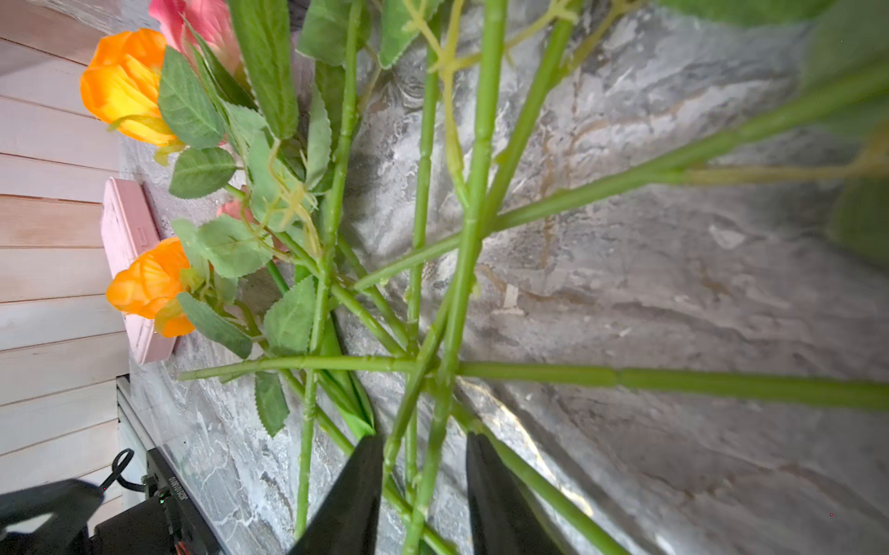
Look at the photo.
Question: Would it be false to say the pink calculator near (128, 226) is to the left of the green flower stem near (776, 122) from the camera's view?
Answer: No.

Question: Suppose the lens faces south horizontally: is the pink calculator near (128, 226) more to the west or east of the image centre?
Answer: East.

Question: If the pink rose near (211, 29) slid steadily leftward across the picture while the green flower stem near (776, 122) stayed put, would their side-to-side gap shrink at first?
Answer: No.

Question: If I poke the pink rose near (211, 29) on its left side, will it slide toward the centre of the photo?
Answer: Yes.

